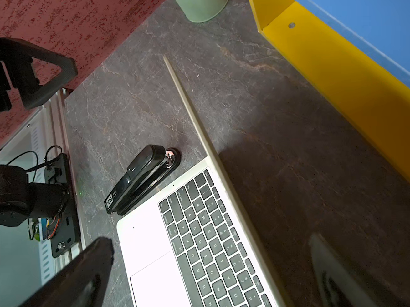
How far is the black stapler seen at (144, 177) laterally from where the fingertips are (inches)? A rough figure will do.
About 4 in to the left.
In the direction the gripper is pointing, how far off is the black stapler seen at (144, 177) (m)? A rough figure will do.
0.21 m in the pointing direction.
